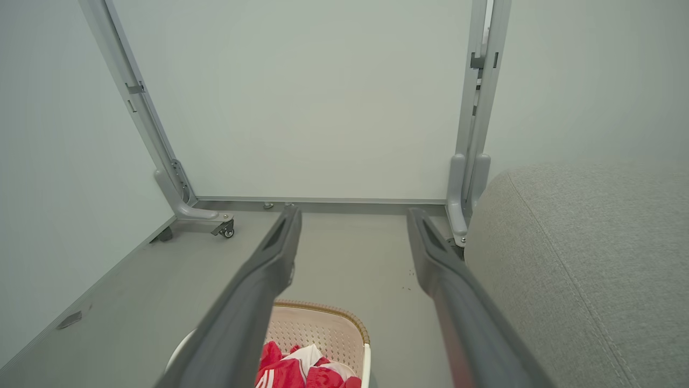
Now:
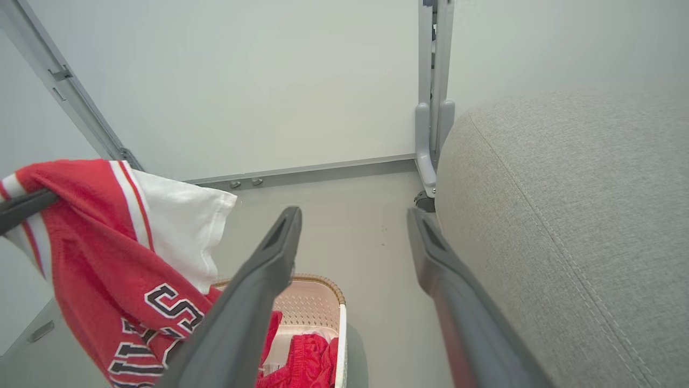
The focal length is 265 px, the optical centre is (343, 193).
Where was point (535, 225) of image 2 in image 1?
[572, 295]
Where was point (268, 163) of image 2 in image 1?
[302, 190]
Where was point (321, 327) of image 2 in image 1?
[337, 363]
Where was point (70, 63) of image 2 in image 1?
[145, 79]
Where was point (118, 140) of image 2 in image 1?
[171, 152]
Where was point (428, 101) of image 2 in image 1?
[465, 153]
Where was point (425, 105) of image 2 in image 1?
[461, 156]
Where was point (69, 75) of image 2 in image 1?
[142, 90]
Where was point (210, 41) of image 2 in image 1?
[271, 77]
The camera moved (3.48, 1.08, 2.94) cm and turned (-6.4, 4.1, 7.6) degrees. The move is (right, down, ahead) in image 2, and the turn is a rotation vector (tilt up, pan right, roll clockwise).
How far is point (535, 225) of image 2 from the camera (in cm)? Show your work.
In image 1: (572, 295)
Lens distortion: small
Corrected for the turn = (572, 295) rotated by (6.4, -4.1, -7.6) degrees = (543, 231)
Parallax in x = 543 - 535 = 8 px, too small to triangulate
Depth by eye ≈ 25.2 cm
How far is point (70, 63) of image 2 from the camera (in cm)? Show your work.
In image 1: (145, 79)
Lens distortion: too large to triangulate
Depth by eye ≈ 68.3 cm
